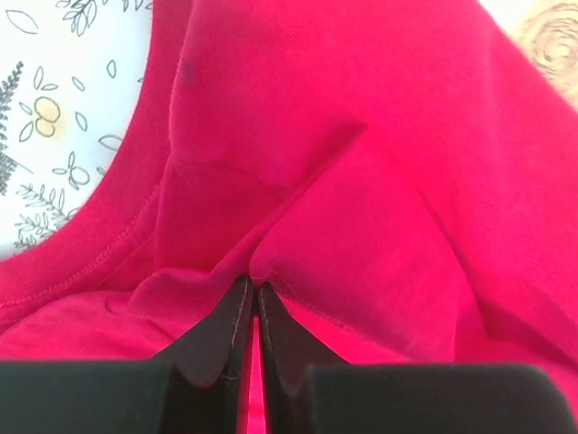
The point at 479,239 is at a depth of 0.145 m.
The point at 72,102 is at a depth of 0.139 m.
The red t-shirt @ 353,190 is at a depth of 0.137 m.
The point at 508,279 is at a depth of 0.151 m.
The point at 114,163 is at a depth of 0.146 m.
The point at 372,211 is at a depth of 0.139 m.
